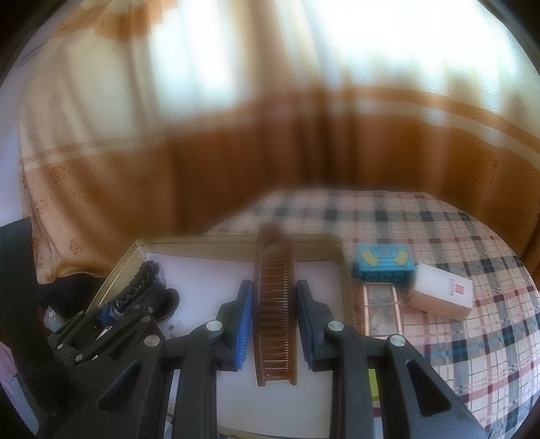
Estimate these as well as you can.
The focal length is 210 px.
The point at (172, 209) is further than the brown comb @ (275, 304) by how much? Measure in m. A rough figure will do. 0.96
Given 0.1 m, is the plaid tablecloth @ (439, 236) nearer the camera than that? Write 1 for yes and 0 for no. 0
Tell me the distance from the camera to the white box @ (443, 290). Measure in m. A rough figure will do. 0.15
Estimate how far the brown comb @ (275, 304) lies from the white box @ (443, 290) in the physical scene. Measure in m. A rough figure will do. 0.17
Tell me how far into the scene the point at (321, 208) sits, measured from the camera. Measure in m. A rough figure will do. 0.33
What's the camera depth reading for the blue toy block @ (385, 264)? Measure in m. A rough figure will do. 0.19
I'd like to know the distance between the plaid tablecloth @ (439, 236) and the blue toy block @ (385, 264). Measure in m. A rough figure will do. 0.13
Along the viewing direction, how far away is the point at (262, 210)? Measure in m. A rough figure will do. 0.36
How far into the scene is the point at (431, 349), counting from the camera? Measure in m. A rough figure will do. 0.13
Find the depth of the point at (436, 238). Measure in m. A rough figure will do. 0.23
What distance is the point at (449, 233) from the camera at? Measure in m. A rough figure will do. 0.22
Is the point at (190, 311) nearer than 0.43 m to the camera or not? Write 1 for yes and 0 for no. 1
